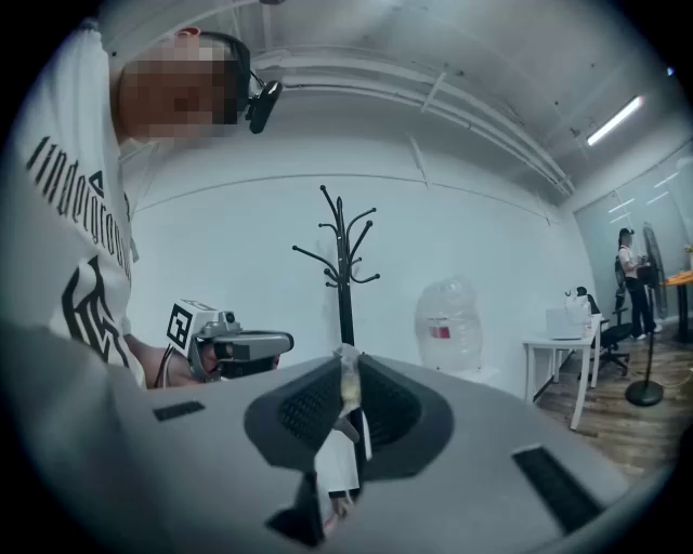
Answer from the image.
Q: Depth check: is the thin pale packet near (349, 392) in front of point (308, 275) from the camera's point of view?
A: yes
Q: Could you estimate how much farther point (462, 272) is from the camera than point (208, 290), in cm?
A: around 25.3 cm
Q: Tell me how far into the scene point (391, 212) sits, measured from the camera. In cm, please.
A: around 100.9 cm
Q: Tell me the distance from the viewpoint to point (430, 179). In cm, please.
A: around 115.3 cm
Q: Give me the range from the camera to point (475, 268). In cm, please.
A: around 103.2 cm
Q: Tell me how far into the scene point (319, 247) sits, measured from the camera. In cm, please.
A: around 88.9 cm
Q: How far is point (475, 268) to point (430, 179), in cm?
A: around 80.0 cm
